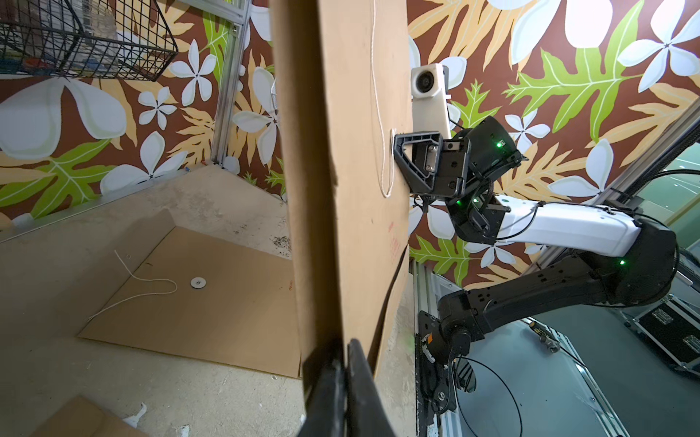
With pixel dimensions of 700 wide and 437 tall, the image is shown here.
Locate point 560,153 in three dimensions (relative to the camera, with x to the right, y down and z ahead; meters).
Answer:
(0.516, -0.140, 0.593)

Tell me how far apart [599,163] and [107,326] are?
3.284ft

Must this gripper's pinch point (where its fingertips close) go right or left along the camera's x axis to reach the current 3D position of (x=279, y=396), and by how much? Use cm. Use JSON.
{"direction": "left", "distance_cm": 10.1}

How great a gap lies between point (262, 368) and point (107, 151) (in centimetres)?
51.1

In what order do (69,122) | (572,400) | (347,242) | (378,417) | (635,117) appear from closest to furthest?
1. (378,417)
2. (347,242)
3. (69,122)
4. (635,117)
5. (572,400)

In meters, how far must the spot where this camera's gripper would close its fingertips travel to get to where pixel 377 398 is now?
0.030

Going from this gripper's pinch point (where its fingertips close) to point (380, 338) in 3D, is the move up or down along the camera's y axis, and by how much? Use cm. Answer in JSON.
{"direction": "down", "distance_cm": 2.4}

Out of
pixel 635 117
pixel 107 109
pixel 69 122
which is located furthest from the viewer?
pixel 635 117

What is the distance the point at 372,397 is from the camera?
0.218 ft

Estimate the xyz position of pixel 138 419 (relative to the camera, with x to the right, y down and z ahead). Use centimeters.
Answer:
(-24.6, 22.5, 28.7)

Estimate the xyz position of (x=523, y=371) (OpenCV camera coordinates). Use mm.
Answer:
(451, 376, 628)

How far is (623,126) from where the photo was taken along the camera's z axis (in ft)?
1.794

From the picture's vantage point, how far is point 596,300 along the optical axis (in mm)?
385

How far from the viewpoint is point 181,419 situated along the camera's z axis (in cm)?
30.2

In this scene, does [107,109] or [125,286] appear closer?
[125,286]

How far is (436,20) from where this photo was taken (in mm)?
550

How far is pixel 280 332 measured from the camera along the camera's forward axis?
43.8 centimetres

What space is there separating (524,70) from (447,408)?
0.679 metres

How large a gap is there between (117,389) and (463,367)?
0.608 metres

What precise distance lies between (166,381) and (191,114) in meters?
0.599

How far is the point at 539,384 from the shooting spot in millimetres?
614

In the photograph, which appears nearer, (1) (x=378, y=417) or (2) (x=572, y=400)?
(1) (x=378, y=417)

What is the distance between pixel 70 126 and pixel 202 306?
14.63 inches

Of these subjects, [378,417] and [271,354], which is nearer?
[378,417]

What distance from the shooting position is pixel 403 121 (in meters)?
0.248

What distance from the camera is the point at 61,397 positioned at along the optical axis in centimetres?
27.6

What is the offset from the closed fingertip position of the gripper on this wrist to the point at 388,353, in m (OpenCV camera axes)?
(0.084, 0.216, 0.407)
